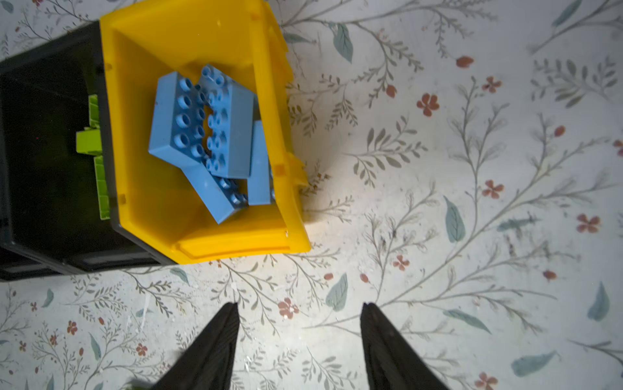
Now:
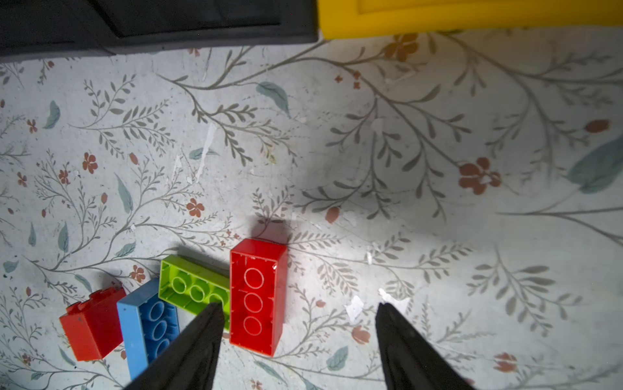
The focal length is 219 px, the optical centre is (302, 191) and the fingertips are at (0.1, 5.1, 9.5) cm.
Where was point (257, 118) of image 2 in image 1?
[172, 288]
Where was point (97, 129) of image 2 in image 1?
[78, 304]
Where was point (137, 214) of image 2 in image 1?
[104, 360]
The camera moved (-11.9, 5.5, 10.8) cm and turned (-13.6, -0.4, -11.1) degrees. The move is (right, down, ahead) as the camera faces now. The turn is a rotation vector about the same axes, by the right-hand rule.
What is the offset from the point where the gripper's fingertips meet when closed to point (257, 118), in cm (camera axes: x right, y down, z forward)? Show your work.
Same point in image 1: (172, 288)
Lens distortion: small, but non-square pixels can throw off triangulation
Depth ≈ 14.0 cm
Right of the camera ≈ -2.9 cm
Down from the camera ≈ -4.3 cm
Offset = (right, down, depth) − fingertips = (-2.9, -4.3, 14.0) − (0.1, 5.1, 9.5) = (-3.0, -9.4, 4.5) cm
If I closed now, would that point be between the fingertips? no
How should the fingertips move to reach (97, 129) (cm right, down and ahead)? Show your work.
Same point in image 1: (78, 304)
Lens distortion: small, but non-square pixels can throw off triangulation
Depth ≈ 17.4 cm
Right of the camera ≈ -16.3 cm
Down from the camera ≈ -4.6 cm
Offset = (right, down, depth) − fingertips = (-16.3, -4.6, 17.4) − (0.1, 5.1, 9.5) = (-16.4, -9.7, 7.9) cm
If I closed now, would that point be between the fingertips? no
